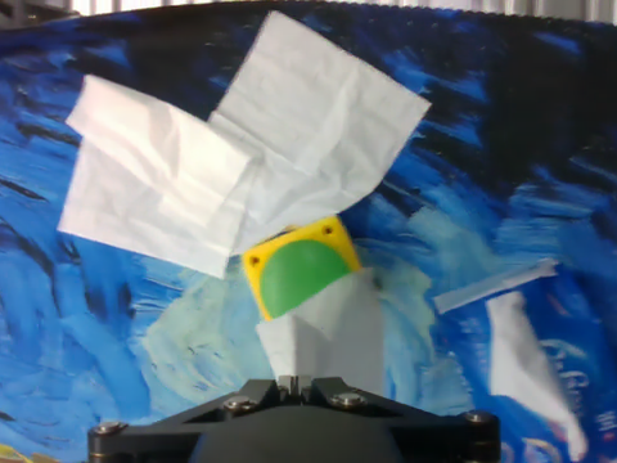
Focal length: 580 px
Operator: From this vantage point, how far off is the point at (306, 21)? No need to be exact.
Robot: approximately 45 centimetres
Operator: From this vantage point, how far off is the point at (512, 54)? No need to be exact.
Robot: approximately 44 centimetres
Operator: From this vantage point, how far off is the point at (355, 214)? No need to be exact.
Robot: approximately 44 centimetres
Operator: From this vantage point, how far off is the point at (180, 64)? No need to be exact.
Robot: approximately 45 centimetres
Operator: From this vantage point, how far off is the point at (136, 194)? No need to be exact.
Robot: approximately 45 centimetres
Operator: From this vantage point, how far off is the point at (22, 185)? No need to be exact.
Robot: approximately 46 centimetres
